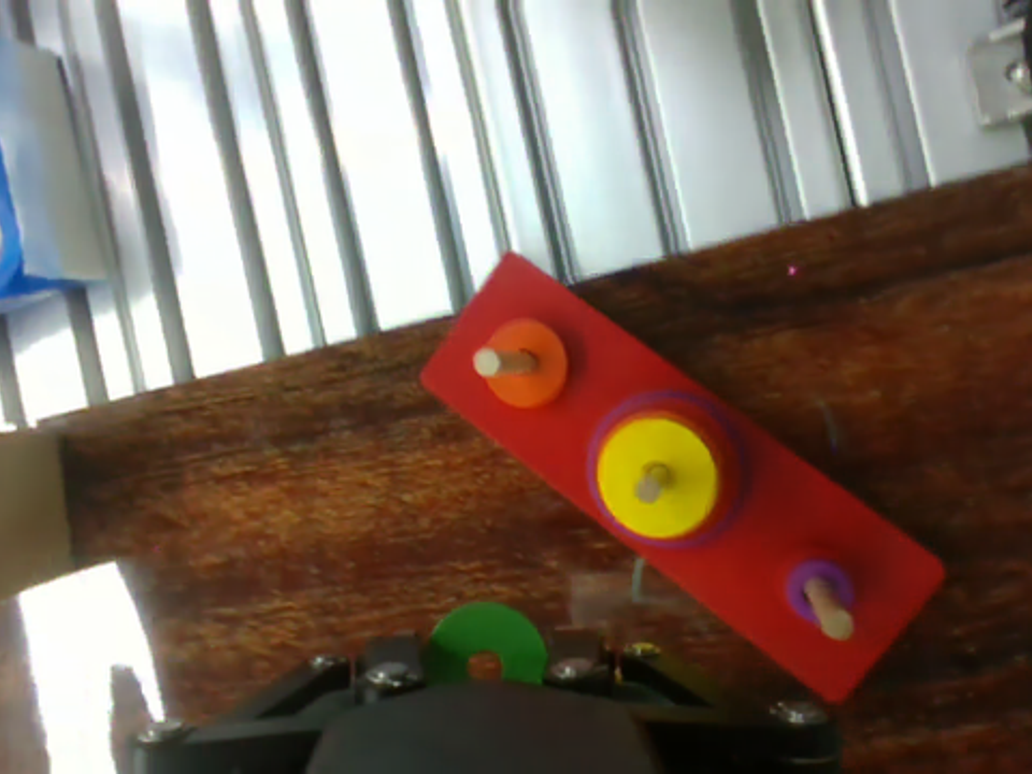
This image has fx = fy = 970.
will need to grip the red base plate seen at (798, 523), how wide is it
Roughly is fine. 6 centimetres
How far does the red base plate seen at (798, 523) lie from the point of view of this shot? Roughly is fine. 32 centimetres
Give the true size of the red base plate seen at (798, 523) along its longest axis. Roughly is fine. 18 centimetres
